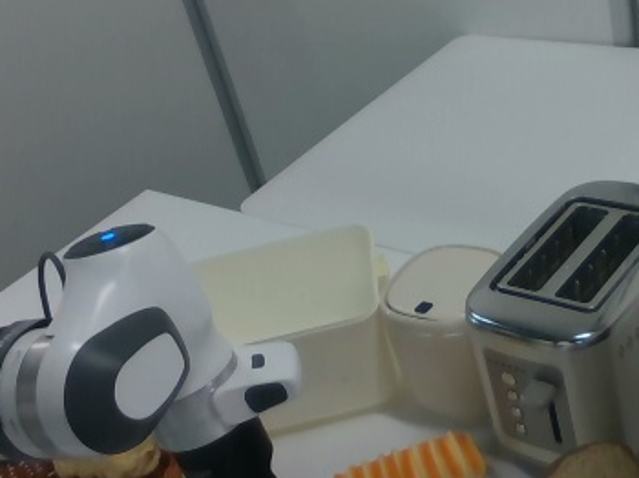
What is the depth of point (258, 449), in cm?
90.9
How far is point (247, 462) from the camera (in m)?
0.900
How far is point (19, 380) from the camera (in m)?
0.767
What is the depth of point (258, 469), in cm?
90.7
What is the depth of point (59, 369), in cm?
75.2
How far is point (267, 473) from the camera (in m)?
0.916
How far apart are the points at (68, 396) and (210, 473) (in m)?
0.180
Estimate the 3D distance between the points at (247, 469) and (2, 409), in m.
0.209
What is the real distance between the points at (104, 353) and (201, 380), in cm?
10.9
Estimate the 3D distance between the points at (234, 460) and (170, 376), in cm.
12.5
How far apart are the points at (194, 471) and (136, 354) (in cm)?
16.3
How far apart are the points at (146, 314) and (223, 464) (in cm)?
15.7
